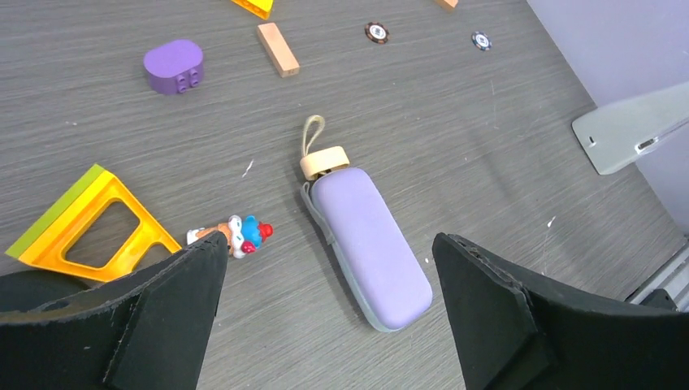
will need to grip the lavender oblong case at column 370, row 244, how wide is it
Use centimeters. 7.5 cm.
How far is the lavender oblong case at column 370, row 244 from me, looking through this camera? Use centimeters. 36.2 cm.
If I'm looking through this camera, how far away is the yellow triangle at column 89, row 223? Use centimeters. 31.0 cm.
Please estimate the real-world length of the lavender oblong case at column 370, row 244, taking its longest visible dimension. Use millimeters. 250 mm.
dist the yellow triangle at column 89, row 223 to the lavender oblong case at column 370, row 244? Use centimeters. 26.0 cm.
